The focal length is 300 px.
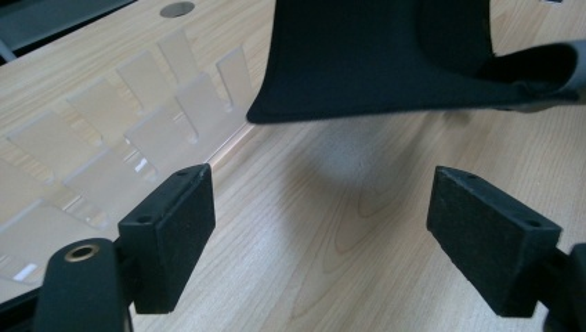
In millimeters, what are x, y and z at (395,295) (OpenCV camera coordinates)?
(57, 72, 166)

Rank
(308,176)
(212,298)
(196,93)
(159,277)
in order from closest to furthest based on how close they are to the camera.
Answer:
(159,277) < (212,298) < (196,93) < (308,176)

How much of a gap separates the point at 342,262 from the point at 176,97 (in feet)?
0.472

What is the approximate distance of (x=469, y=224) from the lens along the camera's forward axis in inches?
3.03

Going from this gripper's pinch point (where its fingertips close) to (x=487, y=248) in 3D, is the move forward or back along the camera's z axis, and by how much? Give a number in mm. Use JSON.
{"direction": "back", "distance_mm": 42}

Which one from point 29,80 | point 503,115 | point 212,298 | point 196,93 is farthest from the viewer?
point 29,80

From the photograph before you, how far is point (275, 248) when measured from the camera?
190mm

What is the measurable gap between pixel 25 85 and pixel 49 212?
28.0 centimetres

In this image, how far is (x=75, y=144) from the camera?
208 mm

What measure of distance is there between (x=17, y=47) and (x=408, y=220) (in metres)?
1.744

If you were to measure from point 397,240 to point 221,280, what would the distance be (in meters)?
0.110

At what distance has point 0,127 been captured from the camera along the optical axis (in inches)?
11.47

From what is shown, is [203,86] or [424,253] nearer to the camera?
[424,253]

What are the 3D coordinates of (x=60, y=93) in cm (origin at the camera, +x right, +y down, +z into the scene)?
(-25.0, -7.8, 31.9)

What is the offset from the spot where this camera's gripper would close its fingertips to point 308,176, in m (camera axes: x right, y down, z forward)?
(0.002, 0.000, 0.109)

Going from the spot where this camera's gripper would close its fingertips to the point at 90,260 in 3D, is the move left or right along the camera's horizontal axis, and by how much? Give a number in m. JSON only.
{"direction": "left", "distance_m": 0.048}

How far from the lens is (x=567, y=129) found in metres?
0.230

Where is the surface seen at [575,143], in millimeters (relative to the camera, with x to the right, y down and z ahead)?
(209, -17, 221)

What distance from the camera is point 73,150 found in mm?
209

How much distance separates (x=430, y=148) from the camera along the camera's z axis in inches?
9.01

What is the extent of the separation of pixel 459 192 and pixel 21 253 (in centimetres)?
19.4

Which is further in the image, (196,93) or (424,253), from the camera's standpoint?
(196,93)

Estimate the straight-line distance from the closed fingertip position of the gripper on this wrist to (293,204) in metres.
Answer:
0.098

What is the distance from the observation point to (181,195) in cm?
7.5

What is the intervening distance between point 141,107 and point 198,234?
200 mm

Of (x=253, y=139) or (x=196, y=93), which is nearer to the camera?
(x=196, y=93)

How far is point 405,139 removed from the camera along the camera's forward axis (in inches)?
9.31
